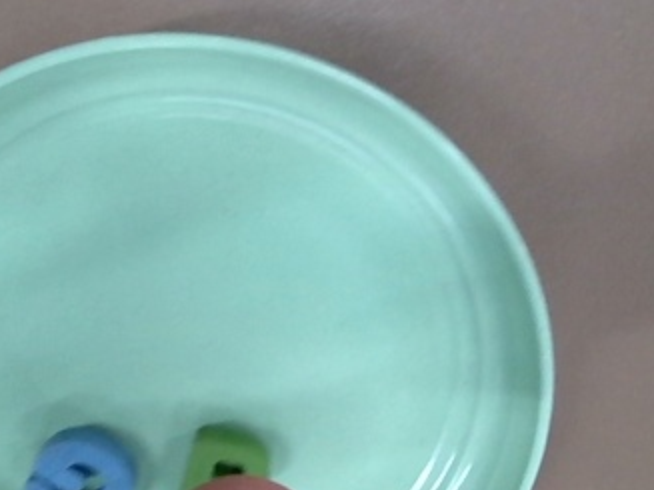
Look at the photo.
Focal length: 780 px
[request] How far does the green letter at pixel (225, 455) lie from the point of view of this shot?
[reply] 22.5 cm.
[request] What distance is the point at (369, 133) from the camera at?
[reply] 19.9 cm.
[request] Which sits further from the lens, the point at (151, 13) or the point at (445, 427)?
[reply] The point at (445, 427).
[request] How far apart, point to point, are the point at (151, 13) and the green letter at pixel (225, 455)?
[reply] 12.6 cm.
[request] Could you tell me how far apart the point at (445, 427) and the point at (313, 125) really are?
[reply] 9.9 cm.
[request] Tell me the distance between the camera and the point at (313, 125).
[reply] 20.4 cm.
